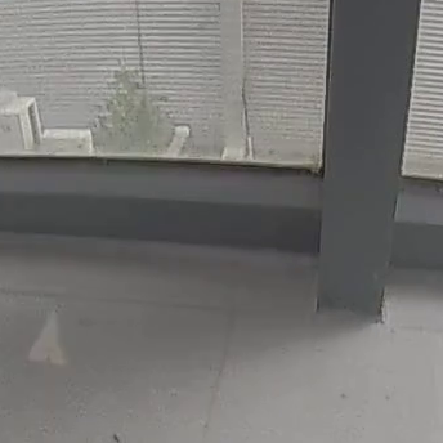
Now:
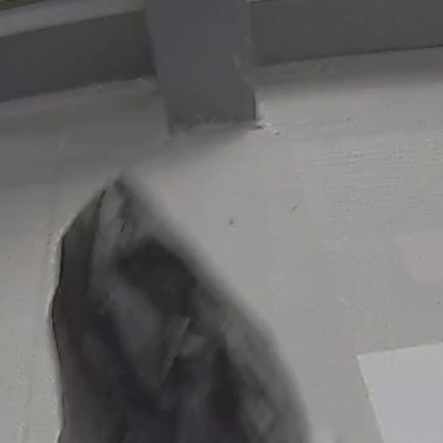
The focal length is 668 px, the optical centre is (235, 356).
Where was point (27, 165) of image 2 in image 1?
[210, 307]
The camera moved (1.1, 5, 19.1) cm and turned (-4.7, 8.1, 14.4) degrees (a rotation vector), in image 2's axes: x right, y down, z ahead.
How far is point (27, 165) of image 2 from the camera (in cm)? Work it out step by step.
Match in image 1: (210, 307)
Lens distortion: too large to triangulate
Estimated depth ≈ 43.3 cm
